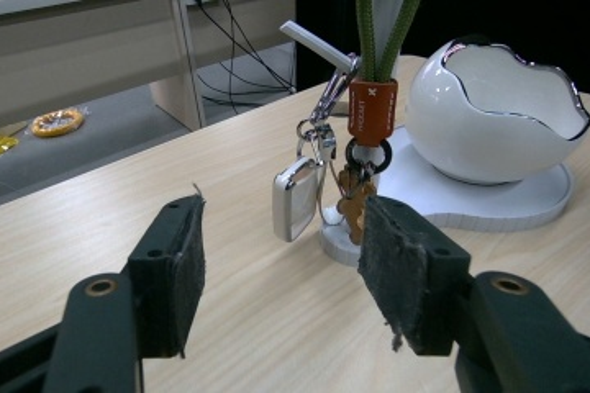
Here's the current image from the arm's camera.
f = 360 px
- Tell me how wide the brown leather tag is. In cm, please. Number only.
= 2.4
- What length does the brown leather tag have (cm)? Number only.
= 3.7
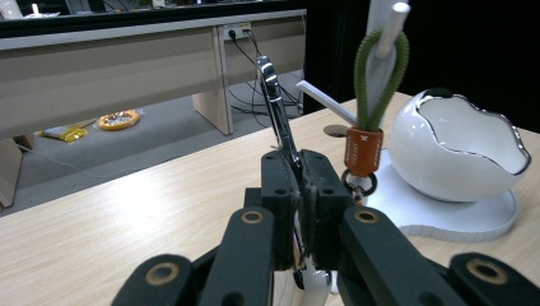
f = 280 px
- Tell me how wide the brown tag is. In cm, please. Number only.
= 2.4
